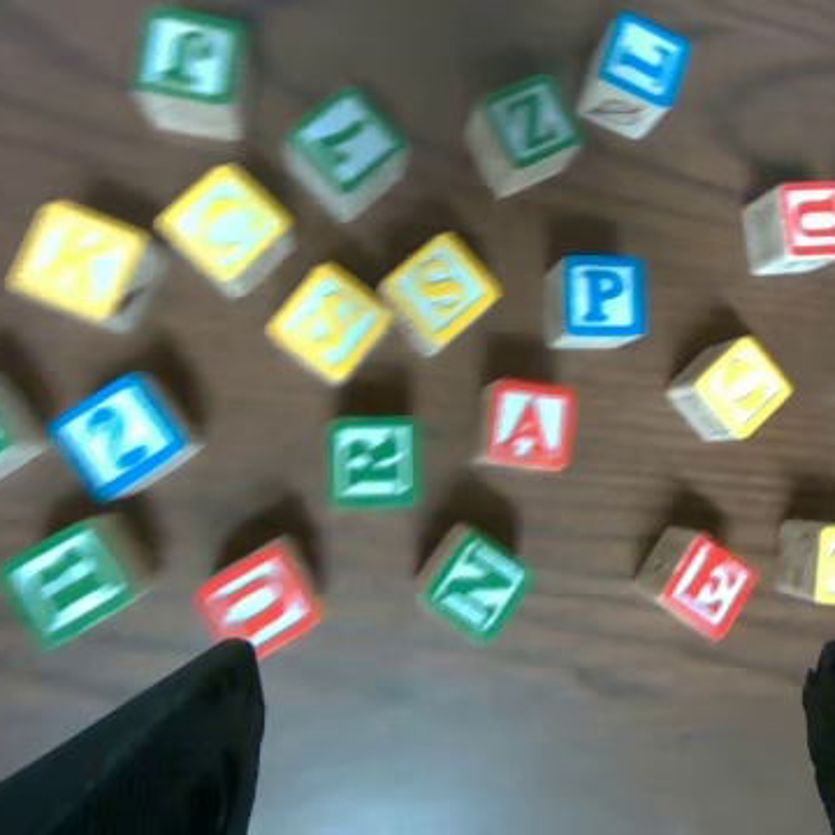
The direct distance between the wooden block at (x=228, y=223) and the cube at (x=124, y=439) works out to 77 mm.
